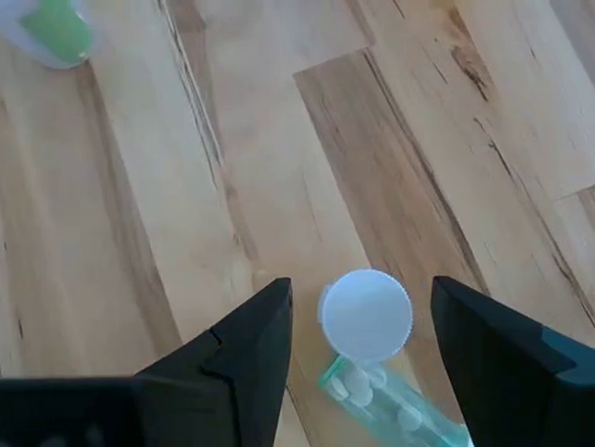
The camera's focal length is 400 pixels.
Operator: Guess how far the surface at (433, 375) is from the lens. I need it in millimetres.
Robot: That's 169 millimetres.
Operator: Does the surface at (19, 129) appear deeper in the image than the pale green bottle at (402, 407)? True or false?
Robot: True.
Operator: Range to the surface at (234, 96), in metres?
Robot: 0.191 metres from the camera.
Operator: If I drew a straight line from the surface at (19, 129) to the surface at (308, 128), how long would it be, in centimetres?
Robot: My estimate is 13.5 centimetres.
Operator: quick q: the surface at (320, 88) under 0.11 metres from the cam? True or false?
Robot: False.
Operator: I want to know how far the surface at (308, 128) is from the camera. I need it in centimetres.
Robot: The surface at (308, 128) sits about 18.6 centimetres away.
